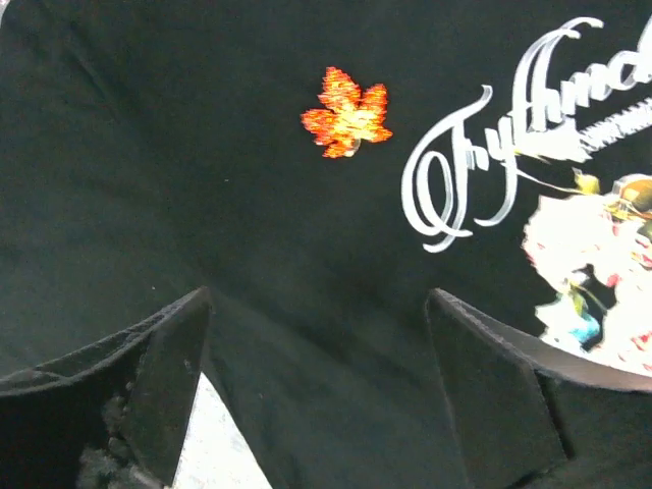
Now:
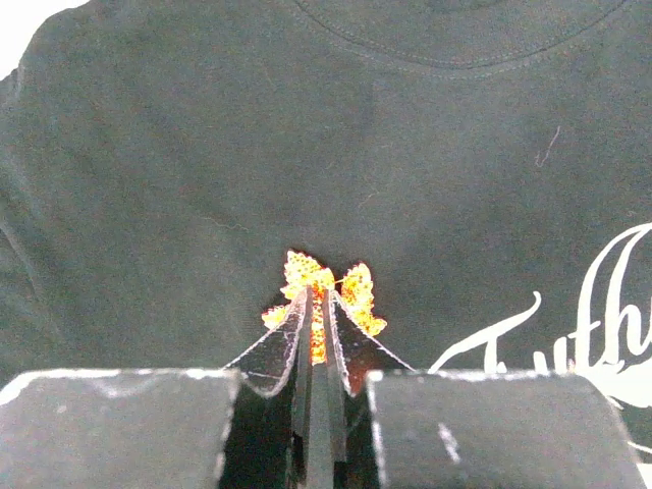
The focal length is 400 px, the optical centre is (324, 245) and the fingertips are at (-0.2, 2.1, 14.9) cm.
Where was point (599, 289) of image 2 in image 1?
[529, 79]
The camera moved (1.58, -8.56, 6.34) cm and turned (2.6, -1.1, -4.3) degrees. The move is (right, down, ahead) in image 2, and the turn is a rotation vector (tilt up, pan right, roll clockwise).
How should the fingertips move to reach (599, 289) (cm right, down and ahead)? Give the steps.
Same point in image 1: (529, 79)
Lens distortion: small
With the camera's turn undone = (529, 79) rotated by (-2.6, 1.1, 4.3) degrees = (546, 114)
Shift in y = 114 − 289 = -175 px
Pixels from centre = 114 − 245 = -131 px
Depth = (focal length × move down − pixels from centre × move ahead) ÷ shift = (400 × (-8.56) − (-131) × 6.34) ÷ (-175) = (-3424 − (-830.54)) ÷ (-175) = -2593.46 ÷ (-175) = 14.8 cm
Right of the camera = (x − centre x) × depth ÷ focal length = (599 − 324) × 14.8 ÷ 400 = 10.2 cm
Down from the camera = (y − centre y) × depth ÷ focal length = (289 − 245) × 14.8 ÷ 400 = 1.6 cm
Offset = (right, down, depth) − fingertips = (10.2, 1.6, 14.8) − (-0.2, 2.1, 14.9) = (10.4, -0.5, -0.1) cm
If I closed now, would that point be between the fingertips? no
